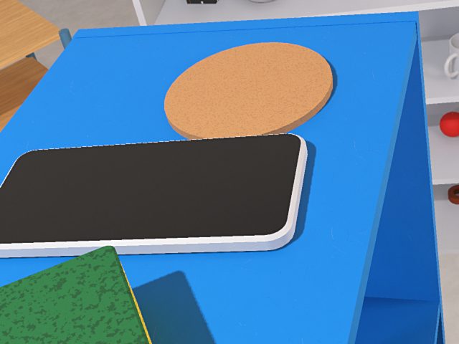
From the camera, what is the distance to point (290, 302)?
315 millimetres

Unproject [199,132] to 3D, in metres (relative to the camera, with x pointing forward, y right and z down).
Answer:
(0.409, -0.015, -0.019)

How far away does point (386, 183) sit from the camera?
0.369 m

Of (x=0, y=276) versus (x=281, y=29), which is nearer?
(x=0, y=276)

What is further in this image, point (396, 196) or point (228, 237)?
point (396, 196)

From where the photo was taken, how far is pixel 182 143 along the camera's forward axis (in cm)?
39.7

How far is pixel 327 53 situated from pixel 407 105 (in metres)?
0.072

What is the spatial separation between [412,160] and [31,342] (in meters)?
0.304

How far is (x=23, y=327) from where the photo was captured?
0.943ft

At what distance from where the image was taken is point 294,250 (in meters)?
0.336

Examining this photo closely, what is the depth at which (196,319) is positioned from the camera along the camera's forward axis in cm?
31.8

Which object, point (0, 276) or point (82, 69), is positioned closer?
point (0, 276)

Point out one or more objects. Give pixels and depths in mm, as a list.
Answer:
- phone (154, 197): 369 mm

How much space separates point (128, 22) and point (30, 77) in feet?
5.624

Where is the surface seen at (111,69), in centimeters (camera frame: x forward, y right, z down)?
(48.6, -6.9, -6.0)

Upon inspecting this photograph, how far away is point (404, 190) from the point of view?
535mm

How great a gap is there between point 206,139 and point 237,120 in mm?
23

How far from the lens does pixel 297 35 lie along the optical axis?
1.544ft
